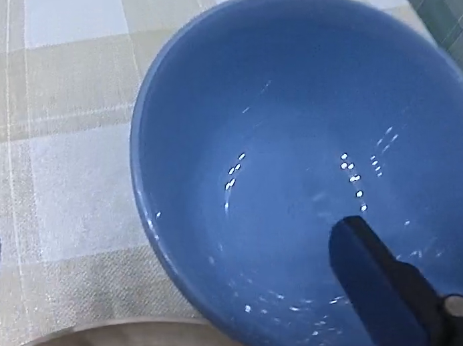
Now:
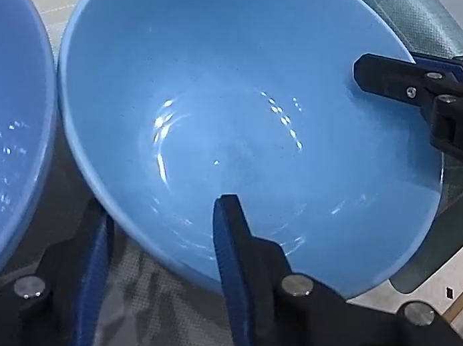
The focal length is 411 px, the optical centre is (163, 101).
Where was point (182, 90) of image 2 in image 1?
out of view
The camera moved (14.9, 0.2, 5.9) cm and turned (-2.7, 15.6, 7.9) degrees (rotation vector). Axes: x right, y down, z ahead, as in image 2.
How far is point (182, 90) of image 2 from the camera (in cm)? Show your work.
In image 1: out of view, so can't triangulate
Depth by eye ~ 20.4 cm
